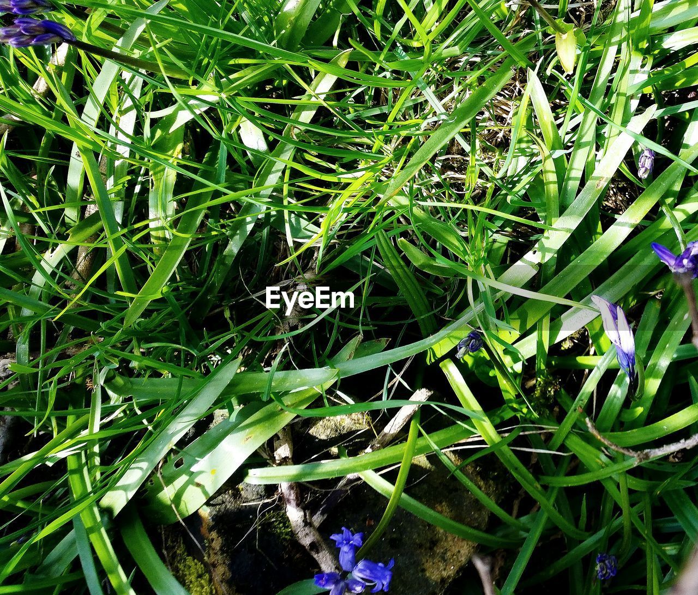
(1) Width across the flower stem located at 128,59, please.
Solution: roughly 0.004 m
(2) The drooping bluebell located at 619,338 width?
Solution: It's about 0.010 m across.
(3) Figure out the length of the drooping bluebell located at 619,338.
Solution: Roughly 0.046 m.
